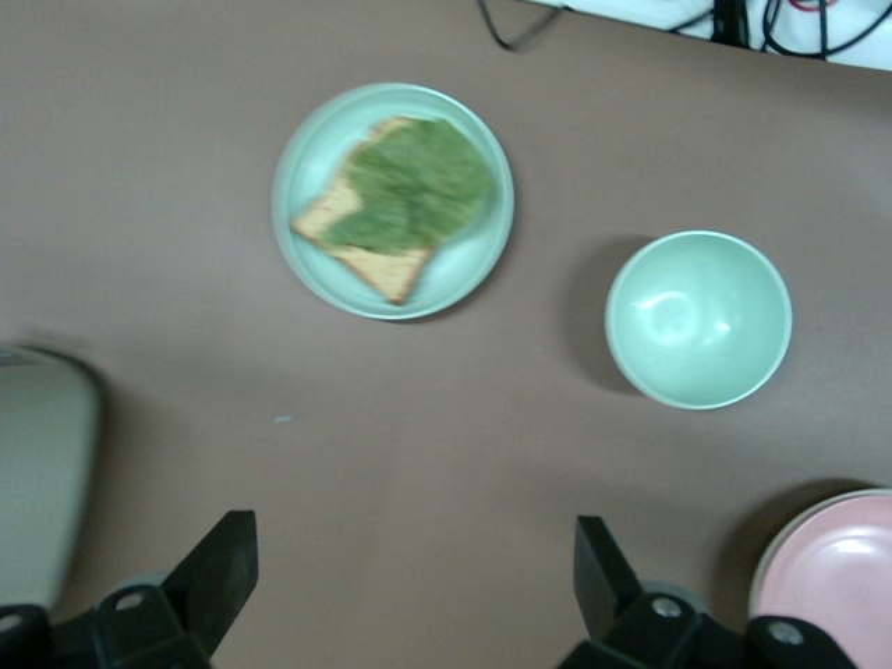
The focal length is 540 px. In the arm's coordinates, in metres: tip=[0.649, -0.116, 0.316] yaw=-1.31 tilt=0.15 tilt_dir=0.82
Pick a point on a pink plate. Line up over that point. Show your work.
Pink plate: at (825, 570)
Spot straight below the gripper: (468, 426)
Error right in the image ≈ 0.285 m
Error up in the image ≈ -0.118 m
Image right, in the arm's axes = (cos(yaw), sin(yaw)) = (cos(-1.31), sin(-1.31)) = (0.258, -0.966)
Image up, in the arm's axes = (-sin(yaw), cos(yaw)) = (0.966, 0.258)
Move = error right * image right + error up * image up = 0.285 * (0.258, -0.966) + (-0.118) * (0.966, 0.258) = (-0.040, -0.306) m
New position = tip + move = (0.649, -0.116) + (-0.040, -0.306) = (0.609, -0.422) m
Distance to move = sqrt((-0.040)^2 + (-0.306)^2) = 0.309 m
Lined up before the move (within 0.02 m)? 0.309 >= 0.02, so no
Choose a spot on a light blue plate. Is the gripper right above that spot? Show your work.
Light blue plate: at (311, 159)
Spot straight below the gripper: (468, 426)
Error right in the image ≈ -0.130 m
Error up in the image ≈ 0.233 m
Image right, in the arm's axes = (cos(yaw), sin(yaw)) = (cos(-1.31), sin(-1.31)) = (0.258, -0.966)
Image up, in the arm's axes = (-sin(yaw), cos(yaw)) = (0.966, 0.258)
Move = error right * image right + error up * image up = -0.130 * (0.258, -0.966) + 0.233 * (0.966, 0.258) = (0.192, 0.186) m
New position = tip + move = (0.649, -0.116) + (0.192, 0.186) = (0.841, 0.070) m
Distance to move = sqrt(0.192^2 + 0.186^2) = 0.267 m
Lined up (within 0.02 m)? 0.267 >= 0.02, so no
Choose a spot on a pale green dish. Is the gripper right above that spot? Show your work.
Pale green dish: at (698, 319)
Spot straight below the gripper: (468, 426)
Error right in the image ≈ 0.193 m
Error up in the image ≈ 0.086 m
Image right, in the arm's axes = (cos(yaw), sin(yaw)) = (cos(-1.31), sin(-1.31)) = (0.258, -0.966)
Image up, in the arm's axes = (-sin(yaw), cos(yaw)) = (0.966, 0.258)
Move = error right * image right + error up * image up = 0.193 * (0.258, -0.966) + 0.086 * (0.966, 0.258) = (0.133, -0.164) m
New position = tip + move = (0.649, -0.116) + (0.133, -0.164) = (0.782, -0.280) m
Distance to move = sqrt(0.133^2 + (-0.164)^2) = 0.211 m
Lined up (within 0.02 m)? 0.211 >= 0.02, so no
